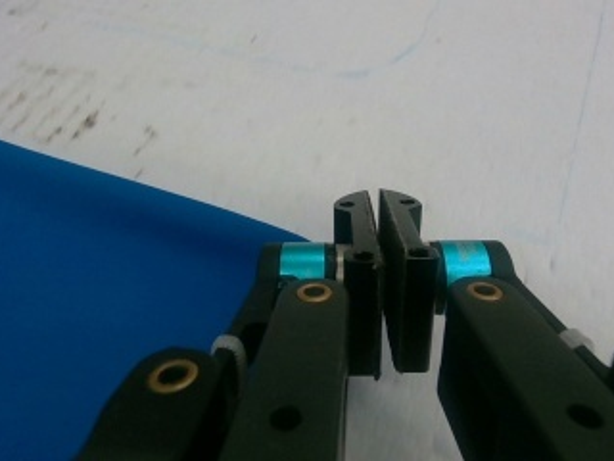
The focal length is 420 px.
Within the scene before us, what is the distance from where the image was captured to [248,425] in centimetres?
4.8

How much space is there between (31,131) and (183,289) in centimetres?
11.8

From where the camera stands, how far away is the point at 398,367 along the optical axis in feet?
0.293

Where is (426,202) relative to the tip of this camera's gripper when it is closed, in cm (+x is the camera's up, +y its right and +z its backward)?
(1.6, 2.5, -2.8)

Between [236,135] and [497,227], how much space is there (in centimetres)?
10.4

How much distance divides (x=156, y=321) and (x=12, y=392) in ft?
0.142

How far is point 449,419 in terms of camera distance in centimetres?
7.5

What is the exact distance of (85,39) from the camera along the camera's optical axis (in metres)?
0.223

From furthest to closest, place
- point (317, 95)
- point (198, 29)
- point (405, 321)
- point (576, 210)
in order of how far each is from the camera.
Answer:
point (198, 29)
point (317, 95)
point (576, 210)
point (405, 321)

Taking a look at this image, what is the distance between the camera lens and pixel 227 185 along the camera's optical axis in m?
0.156

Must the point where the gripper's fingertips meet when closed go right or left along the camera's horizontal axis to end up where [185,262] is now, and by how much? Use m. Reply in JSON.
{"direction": "left", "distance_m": 0.054}

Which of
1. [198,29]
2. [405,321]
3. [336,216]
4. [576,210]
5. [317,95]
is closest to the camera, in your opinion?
[405,321]

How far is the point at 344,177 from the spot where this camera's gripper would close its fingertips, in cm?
4.6

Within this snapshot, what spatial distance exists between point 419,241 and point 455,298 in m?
0.019

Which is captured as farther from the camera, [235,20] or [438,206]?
[235,20]

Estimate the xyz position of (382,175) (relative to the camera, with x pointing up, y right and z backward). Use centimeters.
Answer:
(2.0, 2.7, -14.8)

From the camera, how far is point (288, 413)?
0.050 meters

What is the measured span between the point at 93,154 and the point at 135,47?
0.072 metres

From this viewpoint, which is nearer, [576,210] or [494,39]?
[576,210]

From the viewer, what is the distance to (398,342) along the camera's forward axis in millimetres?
88

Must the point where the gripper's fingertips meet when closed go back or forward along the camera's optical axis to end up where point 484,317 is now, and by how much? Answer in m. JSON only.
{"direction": "back", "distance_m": 0.047}

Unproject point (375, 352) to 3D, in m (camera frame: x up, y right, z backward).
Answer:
(-0.026, 0.014, -0.087)

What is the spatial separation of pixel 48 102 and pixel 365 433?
0.645ft

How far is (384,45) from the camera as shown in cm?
18.6

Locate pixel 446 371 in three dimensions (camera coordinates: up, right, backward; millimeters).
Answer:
(-26, 26, -76)

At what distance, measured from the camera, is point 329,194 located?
5.78 inches
